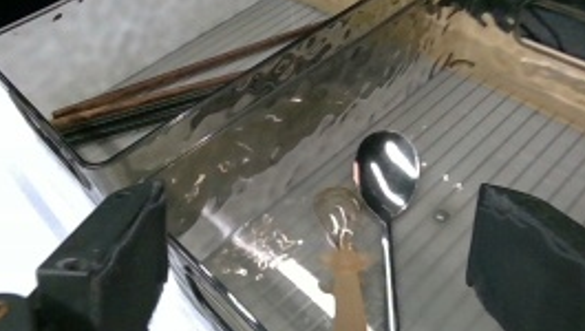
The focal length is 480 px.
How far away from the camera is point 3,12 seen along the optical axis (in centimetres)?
62.3

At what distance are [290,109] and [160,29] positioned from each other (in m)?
0.17

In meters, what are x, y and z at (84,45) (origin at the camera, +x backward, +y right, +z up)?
(-0.336, -0.148, 0.086)

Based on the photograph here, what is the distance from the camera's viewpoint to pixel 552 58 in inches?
12.11

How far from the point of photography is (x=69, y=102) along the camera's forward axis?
34.8 centimetres

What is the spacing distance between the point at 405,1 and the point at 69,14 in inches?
8.67

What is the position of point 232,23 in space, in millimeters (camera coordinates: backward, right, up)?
(-411, -51, 121)

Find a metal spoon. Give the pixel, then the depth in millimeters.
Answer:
(389, 177), 260 millimeters

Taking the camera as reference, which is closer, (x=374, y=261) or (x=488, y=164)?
(x=374, y=261)

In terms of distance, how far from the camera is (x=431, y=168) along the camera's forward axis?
0.29 meters

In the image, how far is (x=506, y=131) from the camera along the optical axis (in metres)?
0.31

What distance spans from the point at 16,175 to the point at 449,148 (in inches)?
11.10

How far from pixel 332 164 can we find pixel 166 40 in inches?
7.10

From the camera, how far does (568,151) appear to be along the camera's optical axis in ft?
0.96

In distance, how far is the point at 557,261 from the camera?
0.07m

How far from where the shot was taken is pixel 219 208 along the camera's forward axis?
25.4 centimetres

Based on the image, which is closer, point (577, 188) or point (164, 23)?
point (577, 188)

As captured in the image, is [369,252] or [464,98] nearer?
[369,252]
